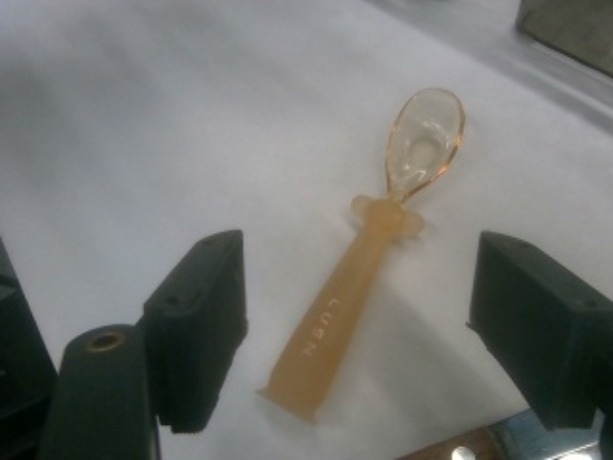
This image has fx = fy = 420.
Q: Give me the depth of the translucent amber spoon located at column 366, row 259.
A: Around 15.1 cm.
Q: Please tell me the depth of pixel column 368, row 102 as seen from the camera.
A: I'd say 18.6 cm.
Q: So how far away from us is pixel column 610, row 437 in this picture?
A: It's about 6.1 cm away.
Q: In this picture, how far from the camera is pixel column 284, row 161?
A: Maybe 18.0 cm.
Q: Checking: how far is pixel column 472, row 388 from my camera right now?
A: 12.7 cm or so.
